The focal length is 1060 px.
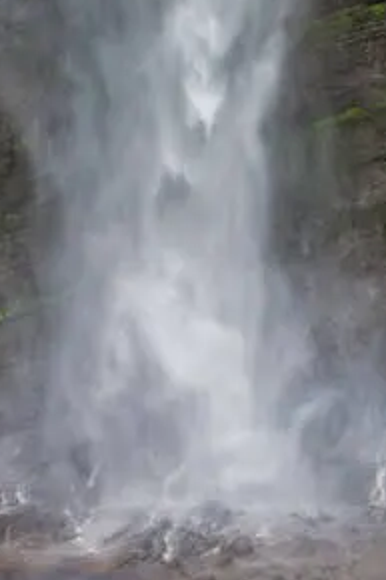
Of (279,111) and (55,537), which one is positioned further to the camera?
(279,111)

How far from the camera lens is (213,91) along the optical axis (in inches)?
715

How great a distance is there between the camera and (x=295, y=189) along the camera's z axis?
59.5 ft

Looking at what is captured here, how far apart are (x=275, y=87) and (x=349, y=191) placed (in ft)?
7.00

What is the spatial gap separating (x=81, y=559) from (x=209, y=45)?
30.1ft

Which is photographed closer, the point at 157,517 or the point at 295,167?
the point at 157,517

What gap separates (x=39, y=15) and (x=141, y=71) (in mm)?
2057

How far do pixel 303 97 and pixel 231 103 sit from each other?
122 centimetres

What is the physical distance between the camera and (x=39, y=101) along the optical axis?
17209 mm

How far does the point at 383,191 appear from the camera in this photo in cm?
1770

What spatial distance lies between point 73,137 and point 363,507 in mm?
7731

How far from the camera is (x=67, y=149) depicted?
17.7 meters

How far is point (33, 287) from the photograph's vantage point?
58.0ft

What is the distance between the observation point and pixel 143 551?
1288 cm

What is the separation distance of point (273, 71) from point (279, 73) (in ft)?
0.36

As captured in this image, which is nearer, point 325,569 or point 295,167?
point 325,569

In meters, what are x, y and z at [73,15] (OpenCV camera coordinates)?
(-1.94, -4.42, 17.22)

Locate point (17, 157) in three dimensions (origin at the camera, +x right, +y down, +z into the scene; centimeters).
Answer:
(-286, -215, 1724)

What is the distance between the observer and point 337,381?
17782mm

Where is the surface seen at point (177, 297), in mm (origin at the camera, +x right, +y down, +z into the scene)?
(-274, 122, 18057)

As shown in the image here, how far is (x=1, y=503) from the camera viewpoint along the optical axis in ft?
47.0
